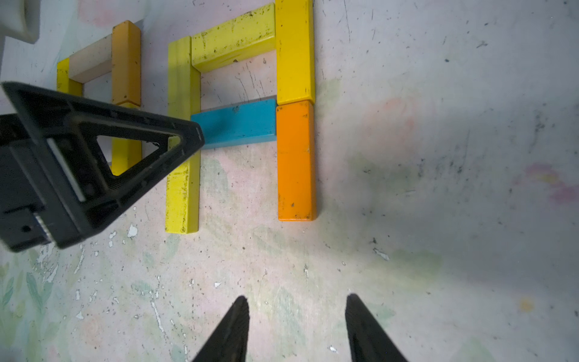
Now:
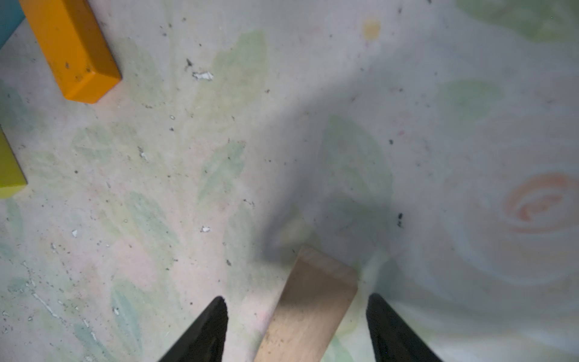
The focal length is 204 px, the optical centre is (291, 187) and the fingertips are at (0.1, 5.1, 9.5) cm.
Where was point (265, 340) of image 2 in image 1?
out of view
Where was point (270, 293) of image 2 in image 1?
out of view
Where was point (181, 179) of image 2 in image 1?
[330, 304]
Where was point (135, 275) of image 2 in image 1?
[252, 344]
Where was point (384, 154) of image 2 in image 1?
out of view
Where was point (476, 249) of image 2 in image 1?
out of view
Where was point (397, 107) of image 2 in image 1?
out of view
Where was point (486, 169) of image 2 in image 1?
out of view
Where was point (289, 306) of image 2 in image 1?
out of view
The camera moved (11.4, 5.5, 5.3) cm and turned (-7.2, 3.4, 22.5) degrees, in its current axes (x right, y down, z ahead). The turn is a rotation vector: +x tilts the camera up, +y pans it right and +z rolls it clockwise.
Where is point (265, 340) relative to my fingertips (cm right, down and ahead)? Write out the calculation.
In image 1: out of view, so can't triangulate
Depth ~ 10.9 cm
Right of the camera ~ -1.4 cm
Down from the camera ~ 7.6 cm
Offset = (right, down, depth) - fingertips = (-1.4, 7.6, 10.9) - (0.1, 5.1, 9.5) = (-1.5, 2.5, 1.4) cm
Would the fingertips close on that exact spot? no
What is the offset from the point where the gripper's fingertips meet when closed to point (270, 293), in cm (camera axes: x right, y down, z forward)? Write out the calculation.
In image 1: out of view, so can't triangulate
Depth ~ 11.9 cm
Right of the camera ~ -1.3 cm
Down from the camera ~ 5.8 cm
Offset = (right, down, depth) - fingertips = (-1.3, 5.8, 11.9) - (0.1, 5.1, 9.5) = (-1.4, 0.7, 2.4) cm
Would the fingertips close on that exact spot? no
